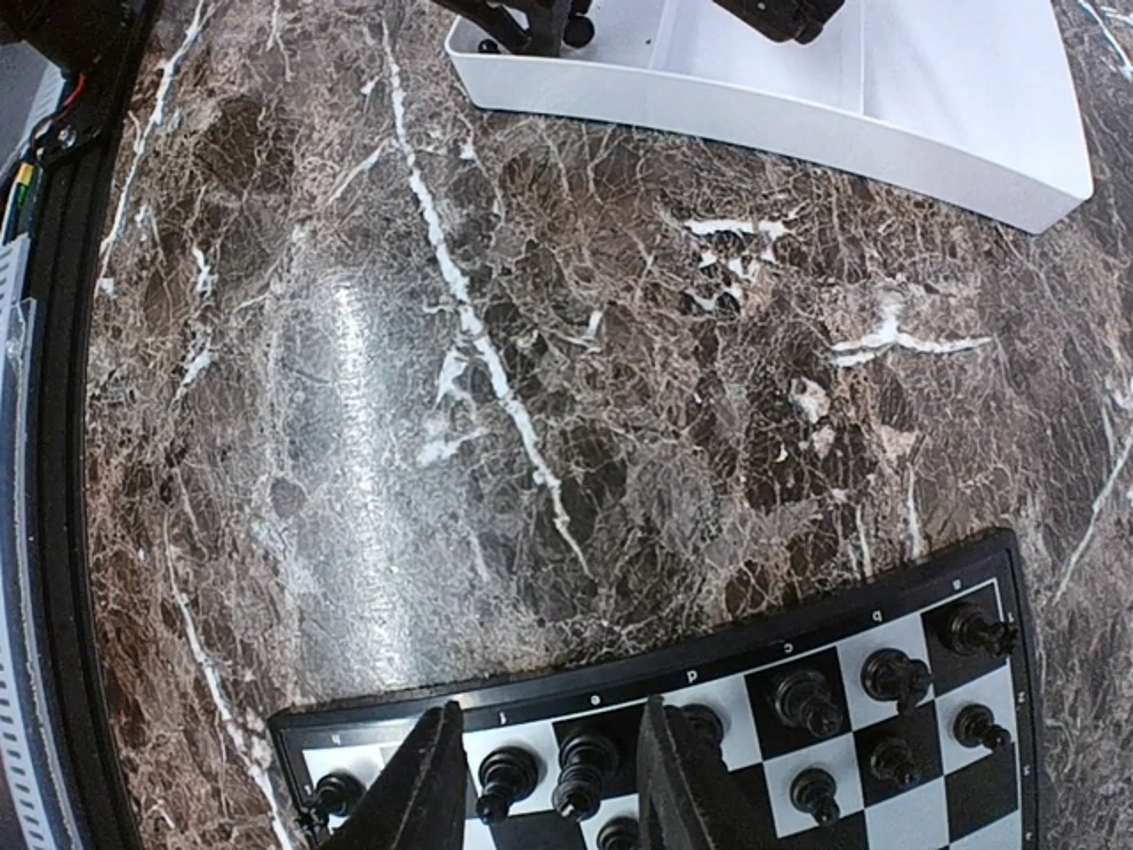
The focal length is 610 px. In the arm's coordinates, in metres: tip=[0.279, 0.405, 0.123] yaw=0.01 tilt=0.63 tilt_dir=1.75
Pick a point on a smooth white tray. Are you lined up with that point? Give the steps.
Smooth white tray: pixel (942, 98)
Spot straight below the gripper: (590, 633)
Offset right in the image ≈ 0.166 m
Offset up in the image ≈ 0.216 m
Image right, in the arm's axes = (cos(yaw), sin(yaw)) = (cos(0.01), sin(0.01)) = (1.000, 0.010)
Image up, in the arm's axes = (-sin(yaw), cos(yaw)) = (-0.010, 1.000)
Move = offset right × image right + offset up × image up = 0.166 × (1.000, 0.010) + 0.216 × (-0.010, 1.000) = (0.164, 0.218) m
New position = tip + move = (0.279, 0.405) + (0.164, 0.218) = (0.443, 0.623) m
Distance to move = √(0.164² + 0.218²) = 0.273 m
Lined up (within 0.02 m)? 0.273 ≥ 0.02, so no
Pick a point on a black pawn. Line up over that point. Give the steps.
Black pawn: pixel (508, 771)
Spot straight below the gripper: (590, 633)
Offset right in the image ≈ -0.024 m
Offset up in the image ≈ -0.043 m
Image right, in the arm's axes = (cos(yaw), sin(yaw)) = (cos(0.01), sin(0.01)) = (1.000, 0.010)
Image up, in the arm's axes = (-sin(yaw), cos(yaw)) = (-0.010, 1.000)
Move = offset right × image right + offset up × image up = -0.024 × (1.000, 0.010) + (-0.043) × (-0.010, 1.000) = (-0.024, -0.043) m
New position = tip + move = (0.279, 0.405) + (-0.024, -0.043) = (0.255, 0.362) m
Distance to move = √((-0.024)² + (-0.043)²) = 0.049 m
Already lined up (within 0.02 m)? 0.049 ≥ 0.02, so no
